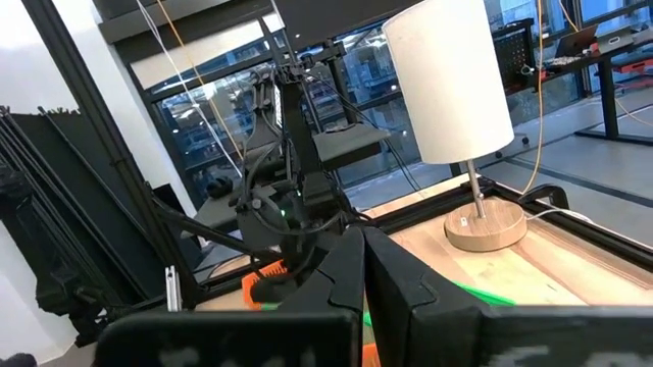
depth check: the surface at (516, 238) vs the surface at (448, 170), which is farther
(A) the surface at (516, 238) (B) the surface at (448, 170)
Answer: B
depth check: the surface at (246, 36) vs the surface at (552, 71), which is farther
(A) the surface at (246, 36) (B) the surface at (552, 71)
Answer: A
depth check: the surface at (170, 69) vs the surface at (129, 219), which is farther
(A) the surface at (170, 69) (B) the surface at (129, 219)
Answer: A
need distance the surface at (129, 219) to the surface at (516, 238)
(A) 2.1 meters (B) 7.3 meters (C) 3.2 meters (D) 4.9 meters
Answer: C
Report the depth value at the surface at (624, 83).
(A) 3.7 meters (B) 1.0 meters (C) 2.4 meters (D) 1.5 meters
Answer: A
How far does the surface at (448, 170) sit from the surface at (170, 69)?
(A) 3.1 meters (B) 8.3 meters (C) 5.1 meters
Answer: A
